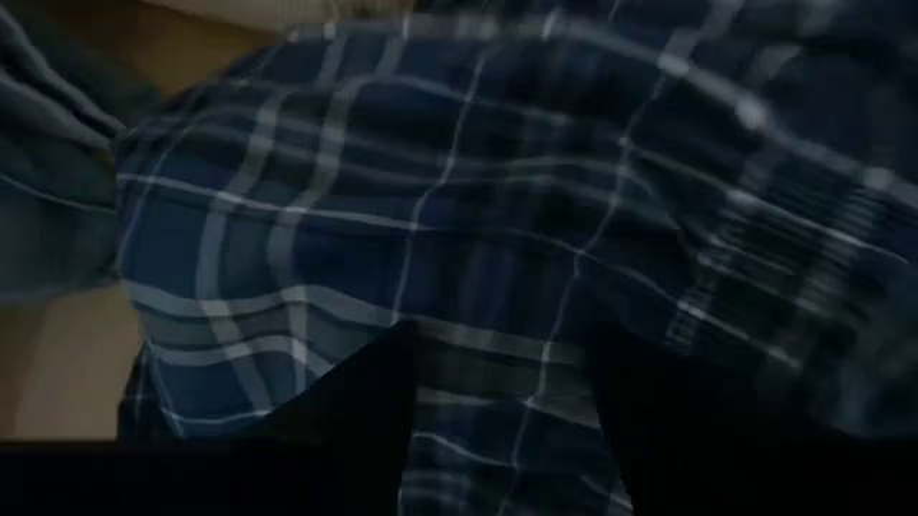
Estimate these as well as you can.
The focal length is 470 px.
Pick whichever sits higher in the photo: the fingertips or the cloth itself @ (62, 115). the cloth itself @ (62, 115)
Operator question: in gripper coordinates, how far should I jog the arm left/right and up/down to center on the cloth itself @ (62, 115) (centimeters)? left 14.8 centimeters, up 4.9 centimeters
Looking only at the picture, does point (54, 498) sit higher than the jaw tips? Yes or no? no
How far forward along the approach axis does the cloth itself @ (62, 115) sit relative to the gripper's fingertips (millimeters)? 68 millimeters
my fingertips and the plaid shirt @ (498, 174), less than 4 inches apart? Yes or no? yes
